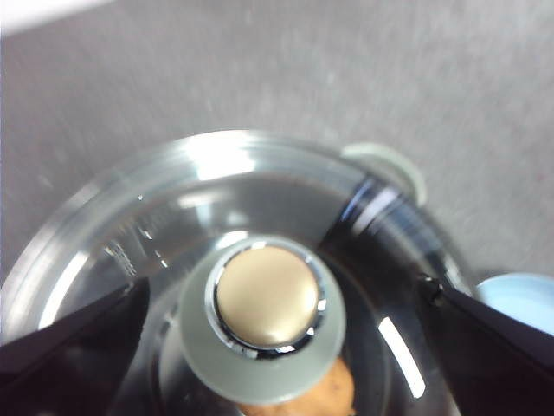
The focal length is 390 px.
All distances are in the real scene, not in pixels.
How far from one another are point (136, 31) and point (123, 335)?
475mm

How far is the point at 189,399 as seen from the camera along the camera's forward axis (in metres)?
0.267

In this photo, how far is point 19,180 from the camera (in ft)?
1.229

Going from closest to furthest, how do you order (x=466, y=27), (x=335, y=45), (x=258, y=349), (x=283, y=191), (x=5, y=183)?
(x=258, y=349) → (x=283, y=191) → (x=5, y=183) → (x=335, y=45) → (x=466, y=27)

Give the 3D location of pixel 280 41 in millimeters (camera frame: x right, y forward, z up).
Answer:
(-3, 508, 216)

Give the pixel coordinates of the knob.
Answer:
(264, 321)

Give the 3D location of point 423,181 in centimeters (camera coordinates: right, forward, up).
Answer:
(15.1, 42.4, 2.9)

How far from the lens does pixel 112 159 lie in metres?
0.394

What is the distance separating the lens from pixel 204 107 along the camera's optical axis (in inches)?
17.33

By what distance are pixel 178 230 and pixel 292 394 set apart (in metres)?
0.127

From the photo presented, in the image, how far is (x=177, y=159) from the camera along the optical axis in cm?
24.0

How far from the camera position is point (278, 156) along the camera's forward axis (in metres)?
0.256

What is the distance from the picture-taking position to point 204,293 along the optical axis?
15.7 cm

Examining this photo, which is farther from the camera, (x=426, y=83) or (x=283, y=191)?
(x=426, y=83)

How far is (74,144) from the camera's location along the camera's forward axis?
0.398m

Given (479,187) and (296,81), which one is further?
(296,81)

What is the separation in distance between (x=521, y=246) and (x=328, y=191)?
0.255 meters
